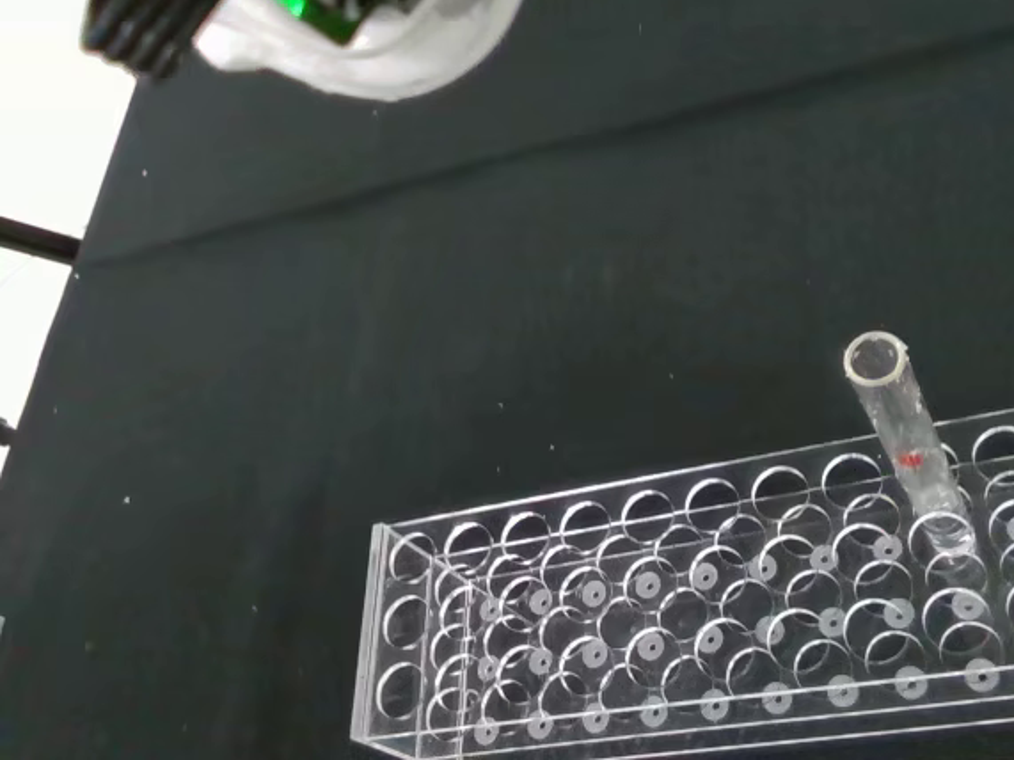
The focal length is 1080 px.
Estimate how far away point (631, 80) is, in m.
0.586
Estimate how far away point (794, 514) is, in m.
0.422
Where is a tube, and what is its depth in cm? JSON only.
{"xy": [878, 368], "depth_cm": 29.0}
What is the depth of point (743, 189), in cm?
51.8
